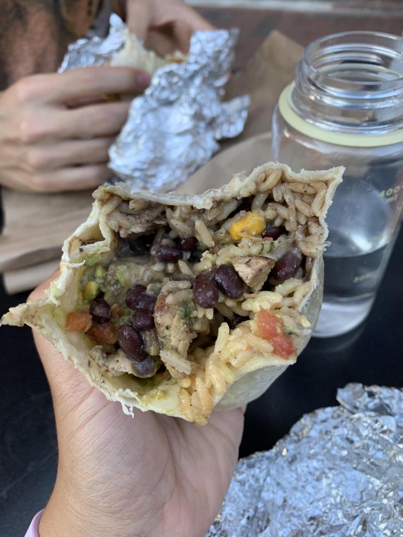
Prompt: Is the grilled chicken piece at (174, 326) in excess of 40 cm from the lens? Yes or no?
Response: no

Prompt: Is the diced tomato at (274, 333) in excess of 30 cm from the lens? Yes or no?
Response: no

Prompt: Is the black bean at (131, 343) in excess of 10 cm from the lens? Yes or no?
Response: yes

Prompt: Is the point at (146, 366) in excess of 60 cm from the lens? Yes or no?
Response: no

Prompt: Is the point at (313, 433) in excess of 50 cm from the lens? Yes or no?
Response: no

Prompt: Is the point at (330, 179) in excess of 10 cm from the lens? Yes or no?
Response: yes

